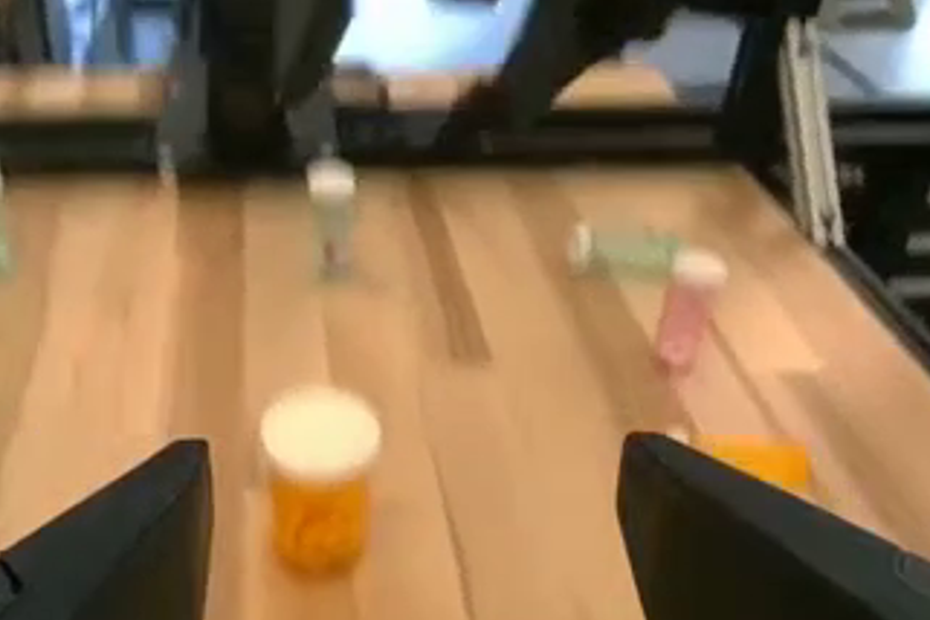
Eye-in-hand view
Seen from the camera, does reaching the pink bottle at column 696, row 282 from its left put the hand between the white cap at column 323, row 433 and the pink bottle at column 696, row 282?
yes

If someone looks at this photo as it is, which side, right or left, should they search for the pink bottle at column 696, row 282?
right

